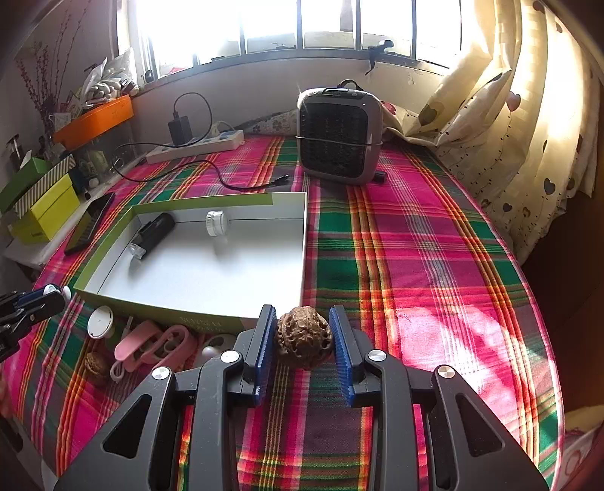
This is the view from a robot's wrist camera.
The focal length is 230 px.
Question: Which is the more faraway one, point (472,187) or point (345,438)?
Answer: Point (472,187)

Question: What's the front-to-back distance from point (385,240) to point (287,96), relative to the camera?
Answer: 23.7 cm

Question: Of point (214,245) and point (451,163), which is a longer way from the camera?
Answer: Point (451,163)

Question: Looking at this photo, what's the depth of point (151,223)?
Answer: 23.7 cm

